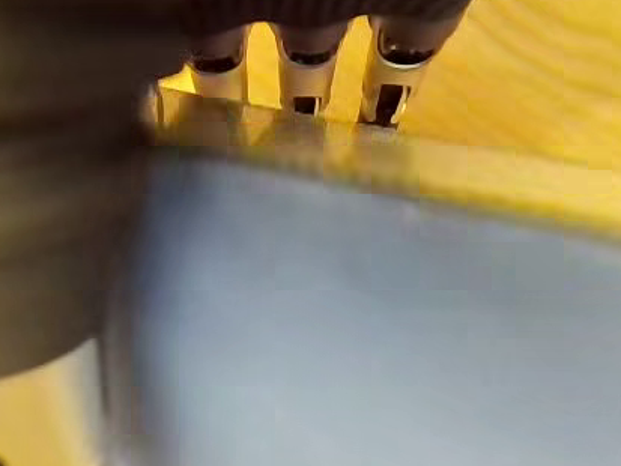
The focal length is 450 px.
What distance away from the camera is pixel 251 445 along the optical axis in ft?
0.302

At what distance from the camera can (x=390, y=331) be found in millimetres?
80

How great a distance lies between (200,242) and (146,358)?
0.086 feet

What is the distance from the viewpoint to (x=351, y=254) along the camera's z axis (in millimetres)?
75

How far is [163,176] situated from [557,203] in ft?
0.196

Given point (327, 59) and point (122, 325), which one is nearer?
point (122, 325)

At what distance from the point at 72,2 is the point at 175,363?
6.1cm

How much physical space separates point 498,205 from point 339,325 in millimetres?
32

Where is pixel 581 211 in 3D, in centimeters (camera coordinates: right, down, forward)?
(4.0, -0.3, 7.3)

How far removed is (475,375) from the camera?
0.261 feet

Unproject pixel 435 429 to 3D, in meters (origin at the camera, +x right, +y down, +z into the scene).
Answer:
(0.024, 0.039, 0.089)

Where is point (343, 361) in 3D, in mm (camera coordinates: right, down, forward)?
(6, 24, 84)

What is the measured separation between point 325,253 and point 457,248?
2.0 cm

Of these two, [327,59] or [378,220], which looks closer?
[378,220]

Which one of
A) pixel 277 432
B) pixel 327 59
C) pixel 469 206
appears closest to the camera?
pixel 469 206

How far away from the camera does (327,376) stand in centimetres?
8.6

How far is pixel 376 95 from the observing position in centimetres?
13.9

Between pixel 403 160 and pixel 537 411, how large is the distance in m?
0.047

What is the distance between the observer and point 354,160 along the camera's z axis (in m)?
0.074

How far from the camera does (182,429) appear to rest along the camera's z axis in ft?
0.288

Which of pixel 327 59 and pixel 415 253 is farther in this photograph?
pixel 327 59

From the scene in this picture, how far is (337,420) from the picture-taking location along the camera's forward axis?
91mm

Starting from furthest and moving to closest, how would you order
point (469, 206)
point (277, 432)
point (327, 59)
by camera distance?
point (327, 59), point (277, 432), point (469, 206)
